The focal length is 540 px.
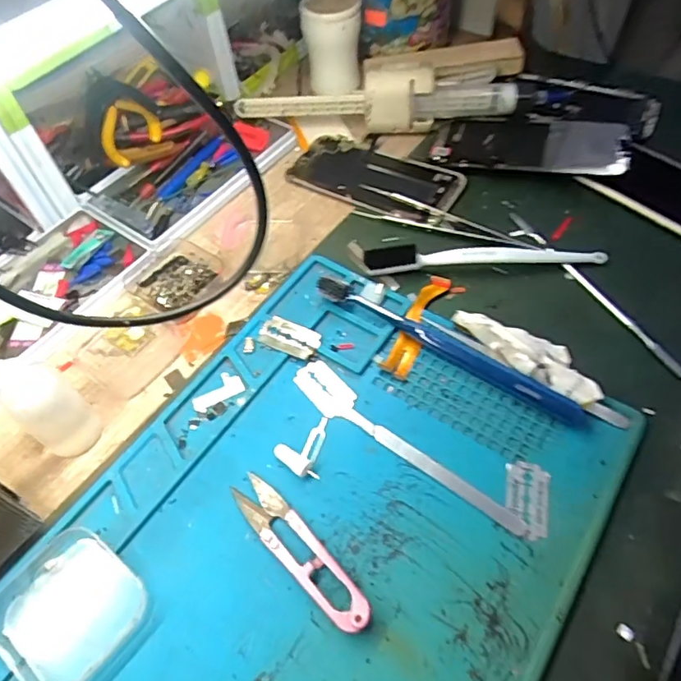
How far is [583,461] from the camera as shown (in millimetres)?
311

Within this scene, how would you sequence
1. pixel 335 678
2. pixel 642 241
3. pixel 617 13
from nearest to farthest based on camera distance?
pixel 335 678
pixel 642 241
pixel 617 13

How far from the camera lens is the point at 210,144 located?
1.624 ft

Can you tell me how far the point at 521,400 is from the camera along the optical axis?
0.333 m

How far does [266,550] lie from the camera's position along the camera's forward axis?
29.5cm

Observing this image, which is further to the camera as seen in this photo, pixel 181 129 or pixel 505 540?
pixel 181 129

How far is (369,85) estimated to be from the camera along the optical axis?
466mm

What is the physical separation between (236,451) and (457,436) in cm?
13.3

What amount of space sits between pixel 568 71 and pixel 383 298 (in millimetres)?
333

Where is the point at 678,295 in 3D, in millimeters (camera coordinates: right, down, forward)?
(231, -31, 373)

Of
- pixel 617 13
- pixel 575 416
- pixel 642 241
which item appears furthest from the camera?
pixel 617 13

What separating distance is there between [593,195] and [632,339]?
134 mm

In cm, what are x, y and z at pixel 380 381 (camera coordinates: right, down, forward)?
(2.6, 2.6, 34.9)

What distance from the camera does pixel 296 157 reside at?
48.7cm

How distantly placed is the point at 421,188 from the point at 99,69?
0.325m

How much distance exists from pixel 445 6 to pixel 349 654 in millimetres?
546

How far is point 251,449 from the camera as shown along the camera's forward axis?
329mm

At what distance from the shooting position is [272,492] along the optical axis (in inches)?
12.26

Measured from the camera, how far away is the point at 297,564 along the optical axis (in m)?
0.285

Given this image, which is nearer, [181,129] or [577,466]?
[577,466]

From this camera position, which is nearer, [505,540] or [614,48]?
[505,540]

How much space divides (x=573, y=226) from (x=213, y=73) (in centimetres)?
36.0

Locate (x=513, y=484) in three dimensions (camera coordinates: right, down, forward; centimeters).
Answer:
(9.7, 8.1, 30.7)
